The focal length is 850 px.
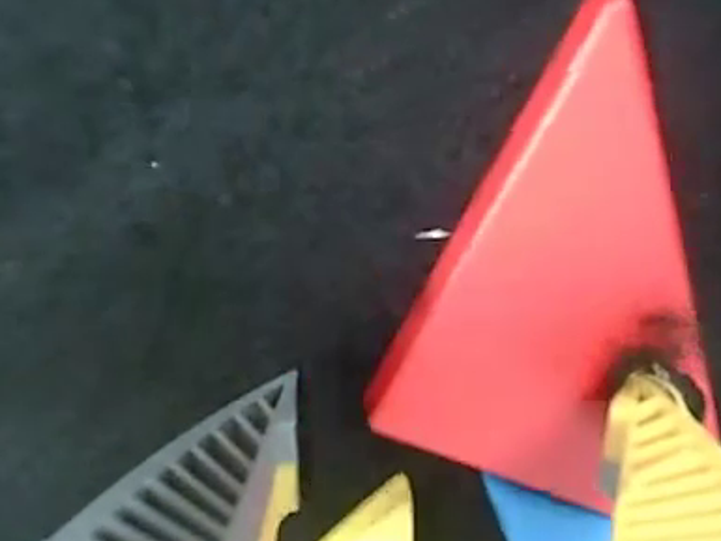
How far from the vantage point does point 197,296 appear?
0.396 ft

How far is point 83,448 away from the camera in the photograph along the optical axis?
13.2 centimetres

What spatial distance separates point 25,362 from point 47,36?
0.159 feet

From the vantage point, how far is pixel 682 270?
11.9 cm

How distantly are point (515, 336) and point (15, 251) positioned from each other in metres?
0.071

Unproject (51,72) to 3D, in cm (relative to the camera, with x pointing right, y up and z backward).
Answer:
(-3.9, 2.5, -10.6)

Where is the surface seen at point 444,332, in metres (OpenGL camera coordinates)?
(0.012, -0.009, -0.122)

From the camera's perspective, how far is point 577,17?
105mm

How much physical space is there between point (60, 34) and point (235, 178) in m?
0.027

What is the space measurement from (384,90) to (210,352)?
1.82 inches

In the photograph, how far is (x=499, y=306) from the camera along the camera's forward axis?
12.0 cm

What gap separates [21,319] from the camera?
0.400 feet

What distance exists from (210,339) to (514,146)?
5.1 cm

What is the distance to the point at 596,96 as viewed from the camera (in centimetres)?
10.7

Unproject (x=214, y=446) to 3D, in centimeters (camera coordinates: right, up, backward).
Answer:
(-1.9, -2.2, -10.8)

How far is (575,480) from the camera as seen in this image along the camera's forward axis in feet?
0.440

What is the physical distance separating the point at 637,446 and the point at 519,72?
49mm

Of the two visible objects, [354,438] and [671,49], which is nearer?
[671,49]

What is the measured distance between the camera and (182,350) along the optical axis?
12.5cm

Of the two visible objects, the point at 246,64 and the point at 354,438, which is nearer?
the point at 246,64
